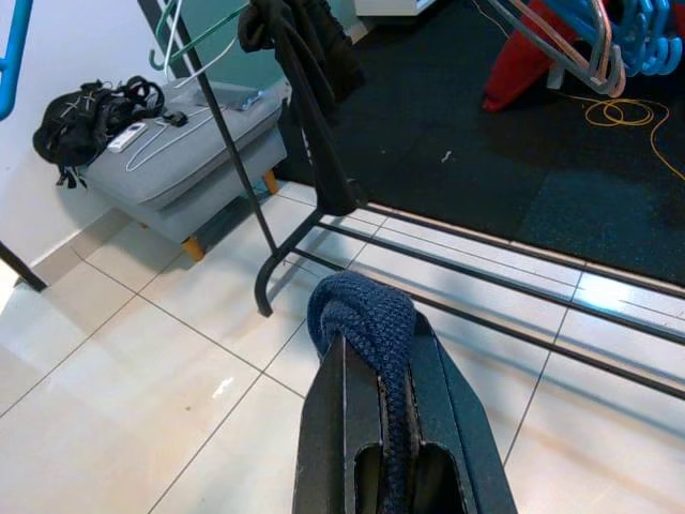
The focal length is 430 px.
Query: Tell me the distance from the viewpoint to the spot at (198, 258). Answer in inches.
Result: Around 56.4 in
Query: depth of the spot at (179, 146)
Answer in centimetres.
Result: Around 112.9 cm
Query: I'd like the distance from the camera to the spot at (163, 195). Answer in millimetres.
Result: Around 1070 mm
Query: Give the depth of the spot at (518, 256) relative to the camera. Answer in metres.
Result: Around 1.145 m
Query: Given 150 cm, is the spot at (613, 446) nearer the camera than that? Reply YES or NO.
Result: YES
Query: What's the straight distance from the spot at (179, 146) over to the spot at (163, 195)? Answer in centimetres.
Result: Around 15.0 cm
